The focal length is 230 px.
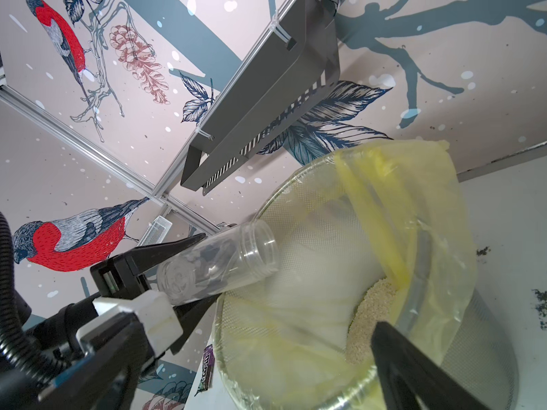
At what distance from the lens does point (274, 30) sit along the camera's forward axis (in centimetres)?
34.0

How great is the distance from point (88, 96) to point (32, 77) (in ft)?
0.564

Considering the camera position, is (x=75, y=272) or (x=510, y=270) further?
(x=75, y=272)

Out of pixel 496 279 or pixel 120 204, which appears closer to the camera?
pixel 496 279

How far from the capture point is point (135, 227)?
82.5 cm

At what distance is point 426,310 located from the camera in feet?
0.449

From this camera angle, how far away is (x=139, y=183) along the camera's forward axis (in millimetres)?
849

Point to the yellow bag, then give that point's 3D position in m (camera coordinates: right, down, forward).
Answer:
(430,199), at (0.110, -0.004, 0.170)

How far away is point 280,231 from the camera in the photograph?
1.218 feet

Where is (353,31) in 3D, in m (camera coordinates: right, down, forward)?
(0.126, -0.257, 0.371)

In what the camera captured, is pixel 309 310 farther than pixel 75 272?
No

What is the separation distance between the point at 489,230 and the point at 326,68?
0.351 metres

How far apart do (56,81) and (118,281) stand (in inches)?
29.29

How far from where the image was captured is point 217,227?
99.8 centimetres

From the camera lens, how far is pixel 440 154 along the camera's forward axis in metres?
0.204

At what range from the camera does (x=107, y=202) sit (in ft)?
2.579

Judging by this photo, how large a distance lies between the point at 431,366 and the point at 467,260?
10.0 centimetres

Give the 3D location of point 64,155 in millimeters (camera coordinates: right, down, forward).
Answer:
(-715, -157, 736)
